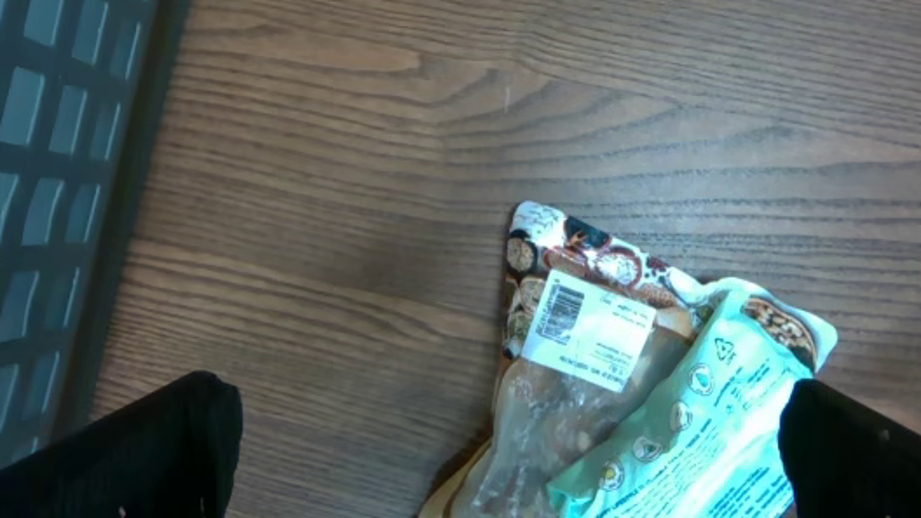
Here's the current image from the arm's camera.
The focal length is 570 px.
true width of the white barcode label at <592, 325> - 4.7 centimetres
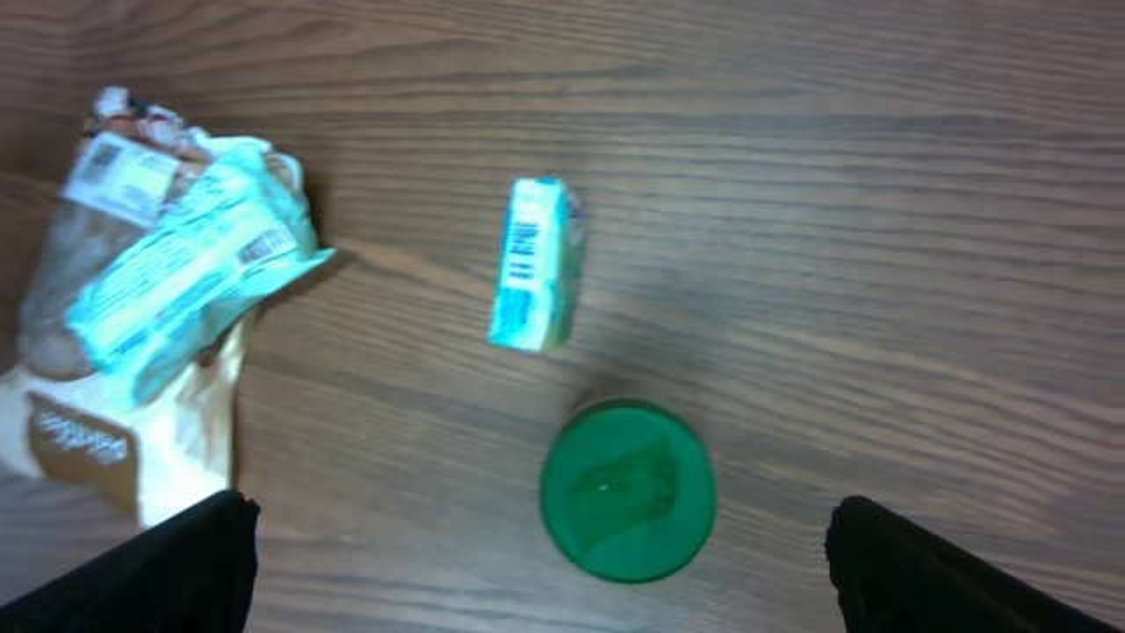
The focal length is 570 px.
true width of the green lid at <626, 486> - 6.3 centimetres
